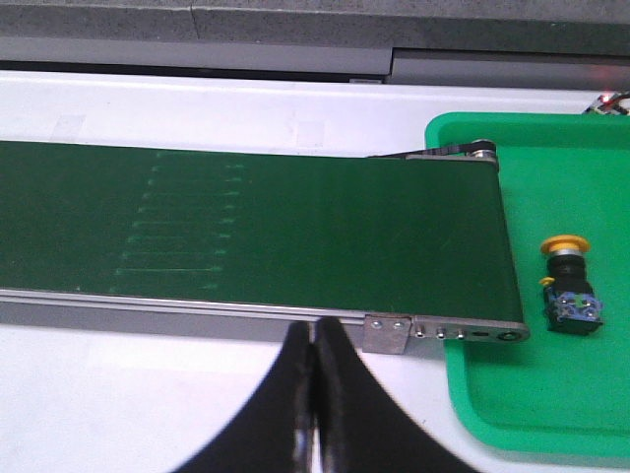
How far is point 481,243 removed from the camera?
370 millimetres

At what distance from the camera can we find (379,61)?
559 mm

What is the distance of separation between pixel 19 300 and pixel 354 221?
0.851 ft

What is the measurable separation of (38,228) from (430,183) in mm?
317

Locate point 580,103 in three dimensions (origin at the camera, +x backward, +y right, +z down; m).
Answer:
(-0.547, 0.300, -0.135)

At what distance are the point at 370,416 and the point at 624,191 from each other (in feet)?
1.653

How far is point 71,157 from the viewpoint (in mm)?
428

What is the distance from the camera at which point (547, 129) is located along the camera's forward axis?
0.494 m

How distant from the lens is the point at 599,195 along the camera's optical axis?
0.474 meters

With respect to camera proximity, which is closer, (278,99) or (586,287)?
(586,287)

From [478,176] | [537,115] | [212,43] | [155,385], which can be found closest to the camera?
[155,385]

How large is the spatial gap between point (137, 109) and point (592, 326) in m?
0.497

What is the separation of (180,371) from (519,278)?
0.296 metres

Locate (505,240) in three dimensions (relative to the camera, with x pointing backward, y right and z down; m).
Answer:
(-0.373, 0.148, 0.012)

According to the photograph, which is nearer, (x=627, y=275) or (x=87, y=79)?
(x=627, y=275)

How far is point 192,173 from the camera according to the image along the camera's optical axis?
16.35 inches

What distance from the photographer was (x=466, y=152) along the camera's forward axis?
0.426 m

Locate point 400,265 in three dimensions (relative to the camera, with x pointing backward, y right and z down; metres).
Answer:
(-0.361, 0.066, 0.030)

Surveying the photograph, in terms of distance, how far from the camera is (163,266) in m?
0.365

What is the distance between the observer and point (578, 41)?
0.502m

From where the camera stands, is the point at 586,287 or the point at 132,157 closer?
the point at 586,287

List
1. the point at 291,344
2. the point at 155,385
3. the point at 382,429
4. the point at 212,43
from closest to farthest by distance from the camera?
1. the point at 382,429
2. the point at 291,344
3. the point at 155,385
4. the point at 212,43

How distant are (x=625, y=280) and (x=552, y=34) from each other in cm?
25.4
